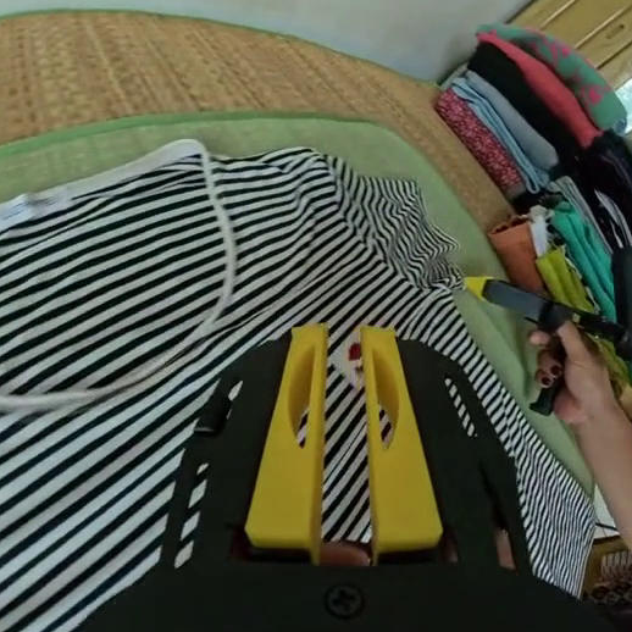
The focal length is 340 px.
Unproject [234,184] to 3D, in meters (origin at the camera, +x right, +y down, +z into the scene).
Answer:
(-0.083, -0.132, 0.331)

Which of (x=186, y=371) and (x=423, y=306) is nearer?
(x=186, y=371)

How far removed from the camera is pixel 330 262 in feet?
1.167

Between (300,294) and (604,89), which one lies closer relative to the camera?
(300,294)

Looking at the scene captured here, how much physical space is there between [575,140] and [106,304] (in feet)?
3.843

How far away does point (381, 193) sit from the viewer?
18.77 inches

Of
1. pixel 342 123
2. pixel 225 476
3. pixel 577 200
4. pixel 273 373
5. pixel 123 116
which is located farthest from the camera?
pixel 577 200

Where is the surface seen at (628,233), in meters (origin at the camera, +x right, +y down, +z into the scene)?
(0.870, -0.254, 0.702)

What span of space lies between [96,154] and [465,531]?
1.203ft

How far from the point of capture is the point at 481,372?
41.5 centimetres

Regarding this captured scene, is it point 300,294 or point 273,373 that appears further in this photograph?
point 300,294

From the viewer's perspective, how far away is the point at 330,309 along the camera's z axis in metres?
0.326

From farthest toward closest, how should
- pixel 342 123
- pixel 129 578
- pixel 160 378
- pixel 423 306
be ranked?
pixel 342 123
pixel 423 306
pixel 160 378
pixel 129 578

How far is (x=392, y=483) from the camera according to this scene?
6.8 cm

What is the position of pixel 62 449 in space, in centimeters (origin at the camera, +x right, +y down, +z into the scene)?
(-15.6, 7.7, 16.7)

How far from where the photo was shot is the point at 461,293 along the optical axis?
0.477 m

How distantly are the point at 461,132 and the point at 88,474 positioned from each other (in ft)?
3.735

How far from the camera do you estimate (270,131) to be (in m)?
0.408

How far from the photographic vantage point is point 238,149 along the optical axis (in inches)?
14.22

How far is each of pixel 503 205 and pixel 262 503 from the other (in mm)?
1003

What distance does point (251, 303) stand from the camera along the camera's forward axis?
0.286m

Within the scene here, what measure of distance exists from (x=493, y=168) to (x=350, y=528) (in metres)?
1.024
